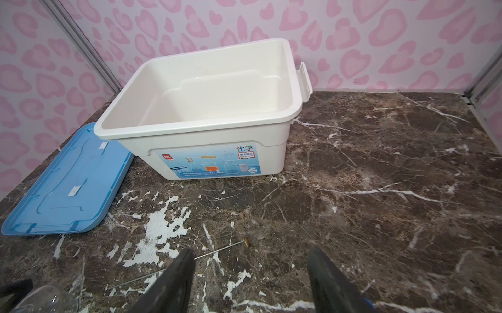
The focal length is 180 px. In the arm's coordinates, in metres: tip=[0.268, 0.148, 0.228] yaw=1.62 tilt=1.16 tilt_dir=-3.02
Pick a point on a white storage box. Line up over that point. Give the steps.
White storage box: at (203, 112)
Where the gripper would land: (272, 289)
Gap right in the image: about -0.153 m
Gap up in the image: about 0.372 m
Image right, in the arm's axes = (cos(yaw), sin(yaw)) = (cos(1.62), sin(1.62)) = (-0.049, 0.999)
Image up, in the arm's axes = (-sin(yaw), cos(yaw)) = (-0.999, -0.049)
Move = gap right * image right + gap up * image up = -0.153 * (-0.049, 0.999) + 0.372 * (-0.999, -0.049) = (-0.364, -0.171) m
New position = tip + move = (0.268, 0.148) + (-0.364, -0.171) = (-0.096, -0.023) m
Length of the move = sqrt((-0.364)^2 + (-0.171)^2) = 0.402 m
Lined up already (within 0.02 m)? 0.402 >= 0.02, so no
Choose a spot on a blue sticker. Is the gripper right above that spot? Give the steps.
Blue sticker: at (218, 160)
Where the gripper would land: (272, 289)
Gap right in the image: about -0.078 m
Gap up in the image: about 0.181 m
Image right, in the arm's axes = (cos(yaw), sin(yaw)) = (cos(1.62), sin(1.62)) = (-0.049, 0.999)
Image up, in the arm's axes = (-sin(yaw), cos(yaw)) = (-0.999, -0.049)
Move = gap right * image right + gap up * image up = -0.078 * (-0.049, 0.999) + 0.181 * (-0.999, -0.049) = (-0.177, -0.087) m
New position = tip + move = (0.268, 0.148) + (-0.177, -0.087) = (0.091, 0.061) m
Length of the move = sqrt((-0.177)^2 + (-0.087)^2) = 0.197 m
Lined up (within 0.02 m)? 0.197 >= 0.02, so no
